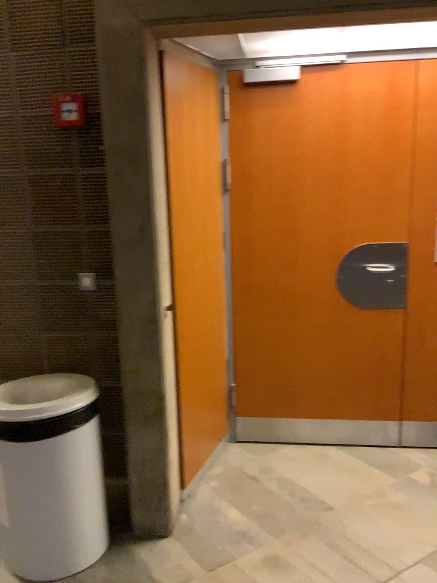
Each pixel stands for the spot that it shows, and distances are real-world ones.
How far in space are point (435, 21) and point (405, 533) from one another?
2.09m

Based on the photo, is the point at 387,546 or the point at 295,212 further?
the point at 295,212

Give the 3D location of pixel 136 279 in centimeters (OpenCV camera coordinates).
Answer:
(-32, -5, 228)

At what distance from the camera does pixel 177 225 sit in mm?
2642

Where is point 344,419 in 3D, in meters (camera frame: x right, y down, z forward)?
(0.72, 0.73, 3.30)

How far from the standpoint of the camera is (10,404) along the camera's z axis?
219 centimetres

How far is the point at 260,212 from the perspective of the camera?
308cm

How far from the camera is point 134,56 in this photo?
2109 mm

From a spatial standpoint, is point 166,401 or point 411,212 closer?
point 166,401

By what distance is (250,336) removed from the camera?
3238 mm

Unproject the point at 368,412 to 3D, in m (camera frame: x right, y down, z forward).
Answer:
(0.85, 0.68, 3.28)

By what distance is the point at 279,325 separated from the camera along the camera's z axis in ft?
10.5

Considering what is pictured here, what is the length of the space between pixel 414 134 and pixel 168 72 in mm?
1277

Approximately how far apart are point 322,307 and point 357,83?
1.16m

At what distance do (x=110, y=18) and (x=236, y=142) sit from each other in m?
1.05

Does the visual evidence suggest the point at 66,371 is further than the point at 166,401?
Yes

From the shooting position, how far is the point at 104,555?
7.82ft

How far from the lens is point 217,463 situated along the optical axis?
315 centimetres

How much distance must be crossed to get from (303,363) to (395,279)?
67 cm

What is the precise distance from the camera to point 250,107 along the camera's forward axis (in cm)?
298

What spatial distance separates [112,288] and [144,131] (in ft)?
2.53

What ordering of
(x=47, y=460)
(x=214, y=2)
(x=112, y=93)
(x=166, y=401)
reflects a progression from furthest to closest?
(x=166, y=401) > (x=112, y=93) > (x=47, y=460) > (x=214, y=2)

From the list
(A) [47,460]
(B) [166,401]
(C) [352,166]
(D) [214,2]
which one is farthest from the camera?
(C) [352,166]
